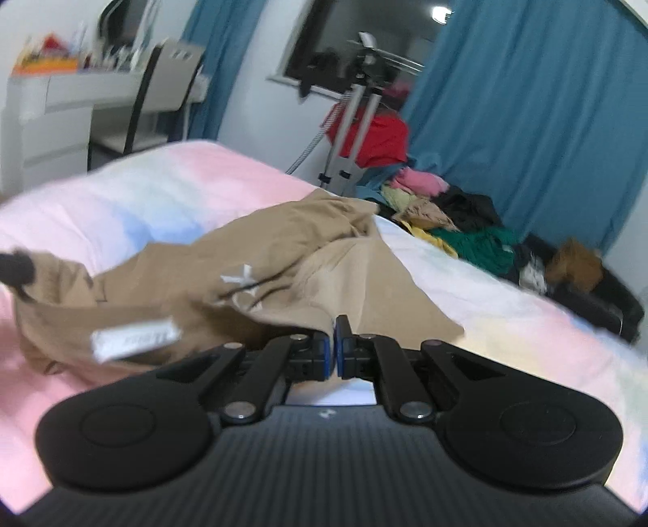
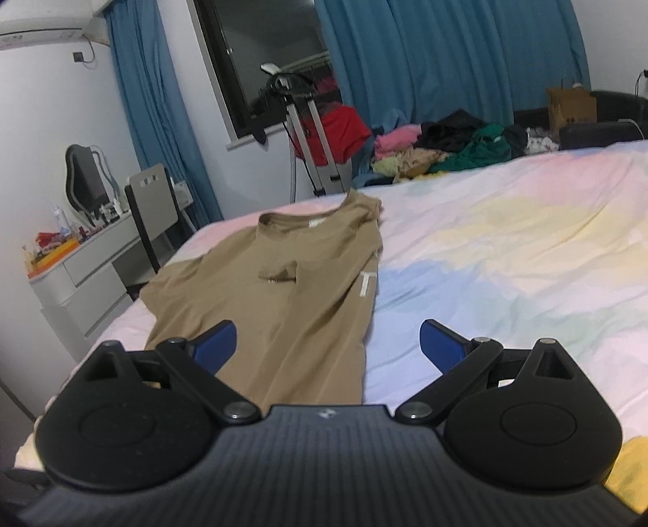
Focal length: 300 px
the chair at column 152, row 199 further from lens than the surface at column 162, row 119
No.
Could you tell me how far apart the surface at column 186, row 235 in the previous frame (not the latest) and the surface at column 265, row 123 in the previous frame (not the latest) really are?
1562 mm.
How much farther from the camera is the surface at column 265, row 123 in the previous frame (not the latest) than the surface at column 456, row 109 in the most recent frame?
248 mm.
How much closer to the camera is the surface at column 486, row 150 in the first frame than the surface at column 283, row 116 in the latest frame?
315 mm.
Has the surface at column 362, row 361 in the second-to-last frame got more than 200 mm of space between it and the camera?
No.
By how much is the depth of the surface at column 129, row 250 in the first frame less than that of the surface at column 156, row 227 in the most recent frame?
1087 mm.
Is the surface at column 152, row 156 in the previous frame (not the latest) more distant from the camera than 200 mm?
Yes.
